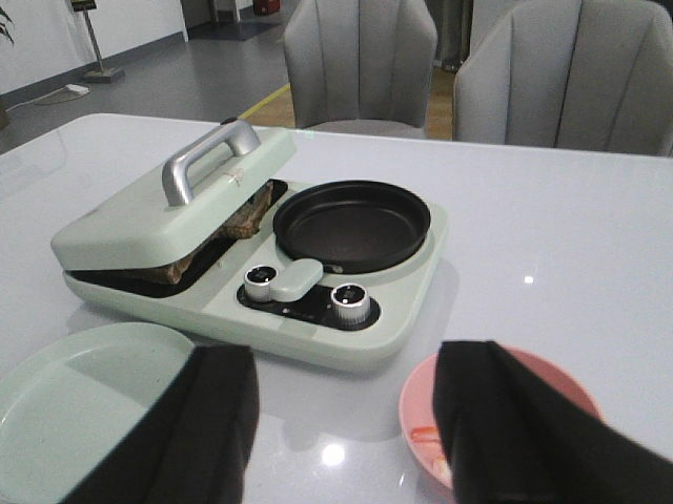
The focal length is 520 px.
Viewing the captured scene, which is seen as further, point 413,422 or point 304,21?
point 304,21

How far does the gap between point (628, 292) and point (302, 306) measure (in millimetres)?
339

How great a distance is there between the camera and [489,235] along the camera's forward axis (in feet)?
2.08

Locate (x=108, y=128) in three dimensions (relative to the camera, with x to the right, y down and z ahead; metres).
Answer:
(-0.445, -0.220, 1.031)

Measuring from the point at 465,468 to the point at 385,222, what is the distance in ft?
1.58

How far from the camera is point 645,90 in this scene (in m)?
1.08

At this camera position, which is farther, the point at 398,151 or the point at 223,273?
the point at 398,151

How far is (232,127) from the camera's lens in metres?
0.52

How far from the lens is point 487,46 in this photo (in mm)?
1188

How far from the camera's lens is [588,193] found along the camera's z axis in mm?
706

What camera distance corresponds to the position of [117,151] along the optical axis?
0.93 meters

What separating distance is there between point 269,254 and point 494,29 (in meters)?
0.94

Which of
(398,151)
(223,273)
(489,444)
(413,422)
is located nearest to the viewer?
(489,444)

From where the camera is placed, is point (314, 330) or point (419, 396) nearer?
point (419, 396)

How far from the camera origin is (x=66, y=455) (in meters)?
0.41

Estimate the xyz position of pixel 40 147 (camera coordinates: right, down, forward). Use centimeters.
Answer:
(-54.1, -17.1, 96.3)

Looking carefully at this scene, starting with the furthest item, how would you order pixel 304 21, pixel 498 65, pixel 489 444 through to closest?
pixel 304 21 → pixel 498 65 → pixel 489 444

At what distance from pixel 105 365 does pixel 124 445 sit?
0.45 metres

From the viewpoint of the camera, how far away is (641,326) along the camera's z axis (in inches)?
19.38

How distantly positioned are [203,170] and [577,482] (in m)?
0.51

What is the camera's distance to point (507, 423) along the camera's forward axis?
3.30 inches

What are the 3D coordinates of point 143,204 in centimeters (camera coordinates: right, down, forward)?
(-18.2, -3.4, 49.8)

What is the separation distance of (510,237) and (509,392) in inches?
22.27
